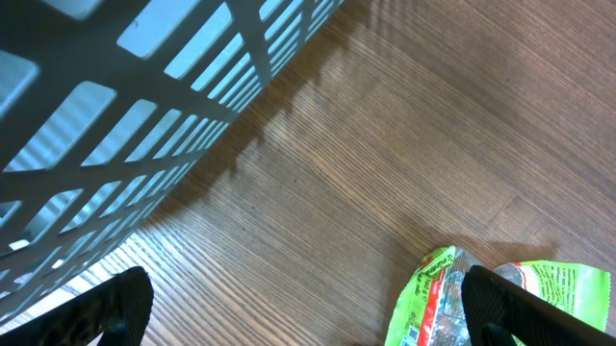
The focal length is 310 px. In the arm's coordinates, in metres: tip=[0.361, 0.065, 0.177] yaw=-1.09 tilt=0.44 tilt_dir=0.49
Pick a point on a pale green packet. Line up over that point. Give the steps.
Pale green packet: pixel (570, 284)
Spot straight below the gripper: (308, 207)
Error right in the picture ~ 0.226 m
Error up in the picture ~ -0.062 m
Picture right, in the arm's axes = (cos(yaw), sin(yaw)) = (cos(-1.09), sin(-1.09)) = (0.462, -0.887)
Picture up, in the arm's axes = (-sin(yaw), cos(yaw)) = (0.887, 0.462)
Move = error right * picture right + error up * picture up = 0.226 * (0.462, -0.887) + (-0.062) * (0.887, 0.462) = (0.049, -0.229) m
Goal = tip + move = (0.361, 0.065) + (0.049, -0.229) = (0.410, -0.164) m
Length of the move = sqrt(0.049**2 + (-0.229)**2) = 0.234 m
Already lined up (within 0.02 m)? 0.234 >= 0.02, so no
